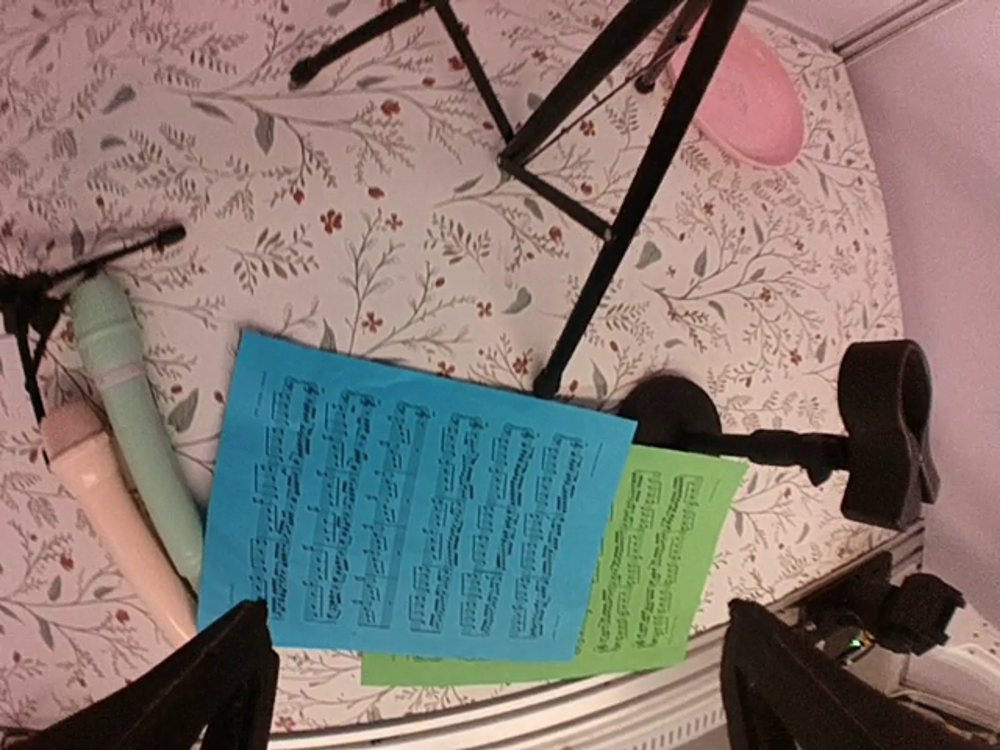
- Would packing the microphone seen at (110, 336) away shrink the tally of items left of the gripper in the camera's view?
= yes
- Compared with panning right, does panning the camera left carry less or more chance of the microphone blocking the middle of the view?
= more
